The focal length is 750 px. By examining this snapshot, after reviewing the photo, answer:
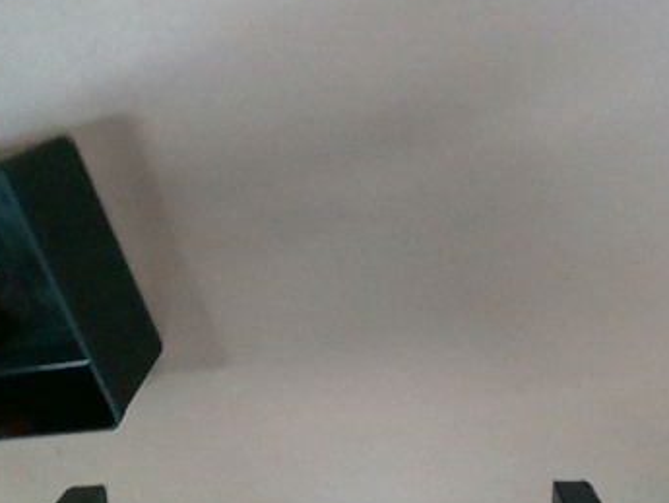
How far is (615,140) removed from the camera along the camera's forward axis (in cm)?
52.9

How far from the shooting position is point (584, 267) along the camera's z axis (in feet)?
1.900

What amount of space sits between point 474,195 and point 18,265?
0.431 metres

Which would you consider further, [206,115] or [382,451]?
[382,451]

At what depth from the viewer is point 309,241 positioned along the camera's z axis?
64.0 centimetres

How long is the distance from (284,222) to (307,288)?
64 millimetres

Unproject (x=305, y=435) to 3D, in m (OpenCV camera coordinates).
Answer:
(-0.027, 0.178, 0.738)

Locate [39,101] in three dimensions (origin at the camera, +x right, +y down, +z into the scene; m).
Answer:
(-0.252, -0.128, 0.653)

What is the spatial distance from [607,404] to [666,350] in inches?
2.82

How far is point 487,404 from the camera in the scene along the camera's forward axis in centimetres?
66.2

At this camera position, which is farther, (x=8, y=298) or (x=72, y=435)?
(x=72, y=435)

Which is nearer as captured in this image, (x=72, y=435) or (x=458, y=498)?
(x=458, y=498)

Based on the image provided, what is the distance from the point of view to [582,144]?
0.537 metres

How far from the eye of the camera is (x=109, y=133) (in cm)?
64.8

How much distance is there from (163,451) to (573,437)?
416 mm

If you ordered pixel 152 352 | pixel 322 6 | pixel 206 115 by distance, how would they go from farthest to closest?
pixel 152 352 > pixel 206 115 > pixel 322 6

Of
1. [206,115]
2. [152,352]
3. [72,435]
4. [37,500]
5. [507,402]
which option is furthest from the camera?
[37,500]

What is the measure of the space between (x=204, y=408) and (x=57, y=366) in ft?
0.491

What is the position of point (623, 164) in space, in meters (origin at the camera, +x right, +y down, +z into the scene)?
(0.212, -0.064, 0.535)

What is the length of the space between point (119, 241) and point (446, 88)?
333 mm

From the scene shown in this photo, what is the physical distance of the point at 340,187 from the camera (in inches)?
24.00

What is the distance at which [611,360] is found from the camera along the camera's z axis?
0.609 meters

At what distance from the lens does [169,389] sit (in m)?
0.760
